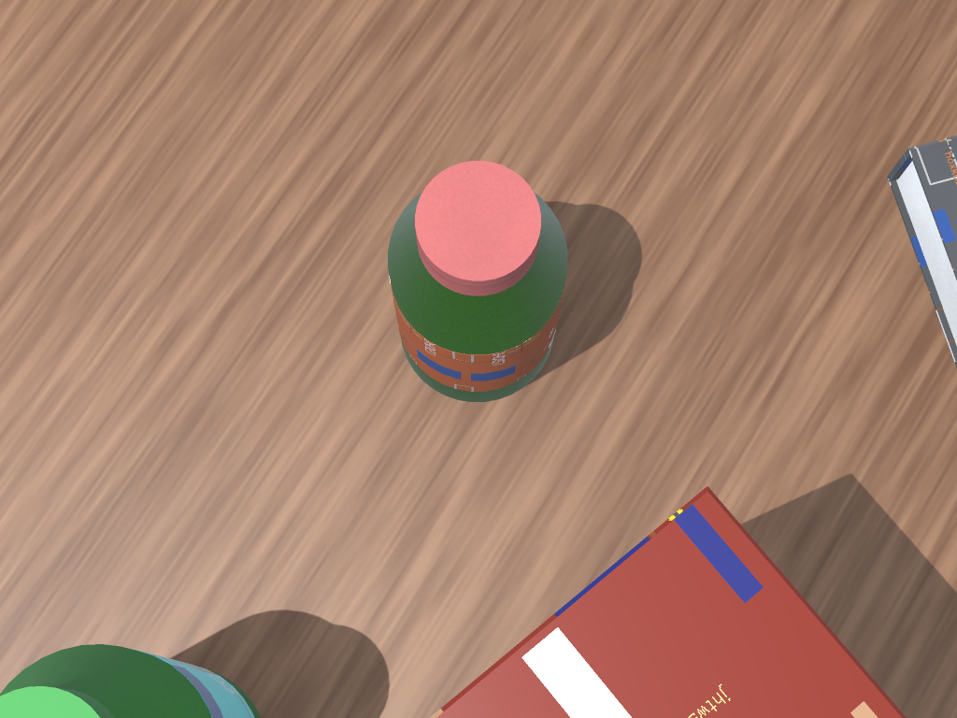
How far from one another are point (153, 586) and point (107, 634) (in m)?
0.018

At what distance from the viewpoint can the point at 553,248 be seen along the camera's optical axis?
393 mm

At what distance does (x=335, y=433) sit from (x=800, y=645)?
21.1 cm

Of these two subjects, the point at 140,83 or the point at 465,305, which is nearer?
the point at 465,305

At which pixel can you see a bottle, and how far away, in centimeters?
(478, 281), 36.8 centimeters

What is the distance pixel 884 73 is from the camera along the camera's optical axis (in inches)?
19.14

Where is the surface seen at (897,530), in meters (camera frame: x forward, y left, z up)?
(0.453, -0.121, -0.050)

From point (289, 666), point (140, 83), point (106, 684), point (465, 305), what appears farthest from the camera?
point (140, 83)

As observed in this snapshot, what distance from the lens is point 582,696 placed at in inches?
10.71

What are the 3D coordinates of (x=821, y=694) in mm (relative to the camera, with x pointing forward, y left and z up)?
(272, -60, -58)

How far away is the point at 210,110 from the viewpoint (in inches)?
19.00

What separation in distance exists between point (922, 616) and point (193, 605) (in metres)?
0.208

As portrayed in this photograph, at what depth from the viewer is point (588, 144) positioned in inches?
18.91

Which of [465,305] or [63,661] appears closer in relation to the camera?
[63,661]

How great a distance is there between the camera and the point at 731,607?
27.6 cm

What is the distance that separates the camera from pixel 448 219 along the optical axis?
0.371 m

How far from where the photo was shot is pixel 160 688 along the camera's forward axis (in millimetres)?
334
